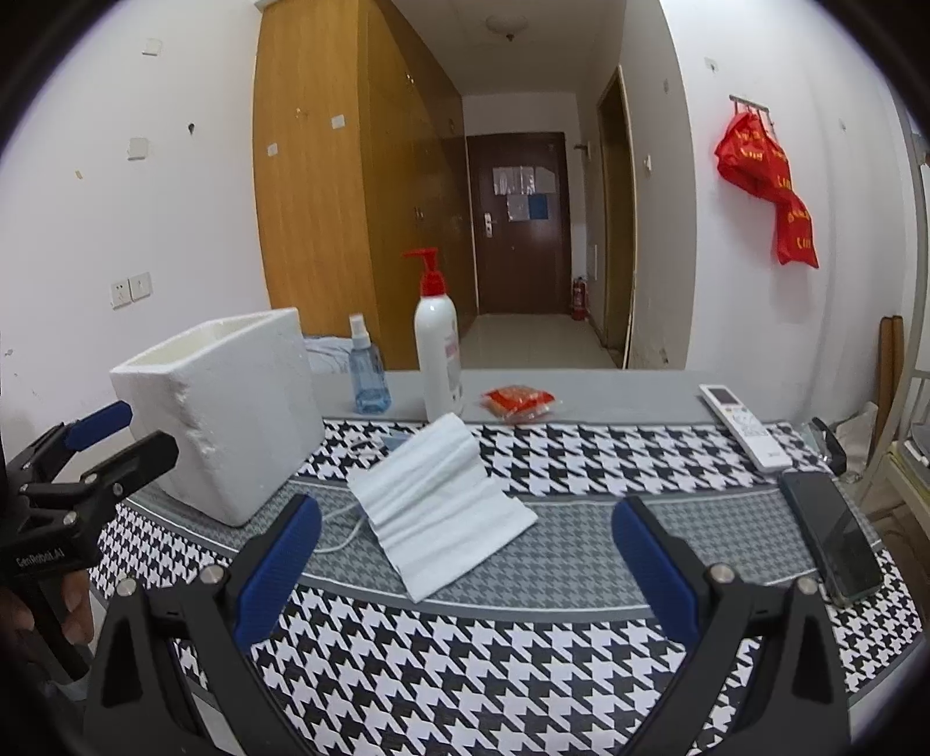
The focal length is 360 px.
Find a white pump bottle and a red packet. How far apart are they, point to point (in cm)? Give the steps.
White pump bottle: pixel (437, 349), depth ~ 37.5 cm
Red packet: pixel (518, 402), depth ~ 40.7 cm
Gap in the image plane ~ 10.6 cm
Depth gap = 40.7 - 37.5 = 3.2 cm
Straight-line distance = sqrt(gap in the image plane**2 + depth gap**2) = sqrt(10.6**2 + 3.2**2) = 11.1 cm
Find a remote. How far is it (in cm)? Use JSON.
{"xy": [744, 425], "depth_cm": 31.7}
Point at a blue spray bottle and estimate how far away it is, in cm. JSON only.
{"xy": [368, 375], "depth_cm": 44.0}
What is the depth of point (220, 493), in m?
0.25
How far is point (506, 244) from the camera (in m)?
3.53
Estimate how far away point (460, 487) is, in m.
0.30
